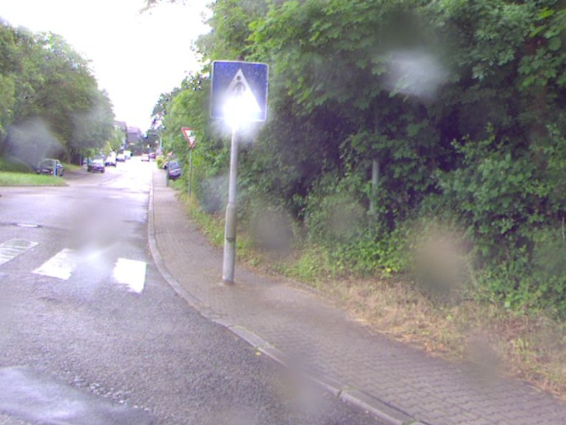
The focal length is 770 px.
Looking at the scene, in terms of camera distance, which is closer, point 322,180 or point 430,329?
point 430,329

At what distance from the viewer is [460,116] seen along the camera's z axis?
1137 cm

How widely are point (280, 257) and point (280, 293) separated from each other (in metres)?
2.80

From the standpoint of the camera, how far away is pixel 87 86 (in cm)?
7418

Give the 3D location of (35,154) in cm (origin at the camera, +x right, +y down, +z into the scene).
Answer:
(-2470, -560, 8009)

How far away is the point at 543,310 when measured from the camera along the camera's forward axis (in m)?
8.27

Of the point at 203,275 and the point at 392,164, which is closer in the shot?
the point at 392,164

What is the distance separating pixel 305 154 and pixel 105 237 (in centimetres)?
658

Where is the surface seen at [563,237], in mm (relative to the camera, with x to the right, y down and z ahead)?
(3221, 279, 8535)

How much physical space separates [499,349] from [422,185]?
400cm

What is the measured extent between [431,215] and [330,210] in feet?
6.50

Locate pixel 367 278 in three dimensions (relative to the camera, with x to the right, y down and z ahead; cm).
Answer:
(122, 90, 1086)

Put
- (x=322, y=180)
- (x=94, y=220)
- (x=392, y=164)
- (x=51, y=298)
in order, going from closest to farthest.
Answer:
1. (x=51, y=298)
2. (x=392, y=164)
3. (x=322, y=180)
4. (x=94, y=220)

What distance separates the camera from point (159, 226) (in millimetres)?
22099

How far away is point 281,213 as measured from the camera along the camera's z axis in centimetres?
1377

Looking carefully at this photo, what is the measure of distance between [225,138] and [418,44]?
8.07 meters

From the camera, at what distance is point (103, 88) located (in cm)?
7066

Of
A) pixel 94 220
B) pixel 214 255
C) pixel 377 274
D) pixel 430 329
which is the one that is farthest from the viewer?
pixel 94 220

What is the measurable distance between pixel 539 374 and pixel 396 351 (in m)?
1.46

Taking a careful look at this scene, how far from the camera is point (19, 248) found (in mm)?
13785

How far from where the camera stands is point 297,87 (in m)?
11.4

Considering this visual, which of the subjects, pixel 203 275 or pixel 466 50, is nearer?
pixel 466 50

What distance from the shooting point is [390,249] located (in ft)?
35.8
